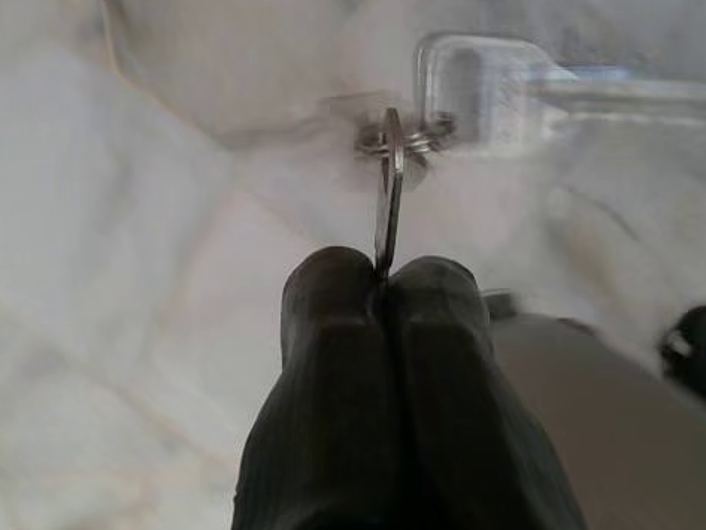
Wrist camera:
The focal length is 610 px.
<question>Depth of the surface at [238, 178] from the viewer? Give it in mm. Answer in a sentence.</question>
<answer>In this image, the depth of the surface at [238, 178] is roughly 642 mm.</answer>
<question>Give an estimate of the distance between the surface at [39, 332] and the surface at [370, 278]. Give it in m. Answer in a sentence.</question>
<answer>The straight-line distance between the surface at [39, 332] and the surface at [370, 278] is 0.682 m.</answer>
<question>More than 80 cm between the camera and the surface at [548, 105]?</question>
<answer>No</answer>
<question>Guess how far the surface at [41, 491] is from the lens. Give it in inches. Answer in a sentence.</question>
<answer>In camera coordinates, the surface at [41, 491] has a depth of 26.8 in.</answer>
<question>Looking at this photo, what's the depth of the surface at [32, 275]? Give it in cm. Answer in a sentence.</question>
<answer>The range from the camera to the surface at [32, 275] is 66.0 cm.</answer>
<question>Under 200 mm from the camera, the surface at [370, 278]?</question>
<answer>Yes</answer>
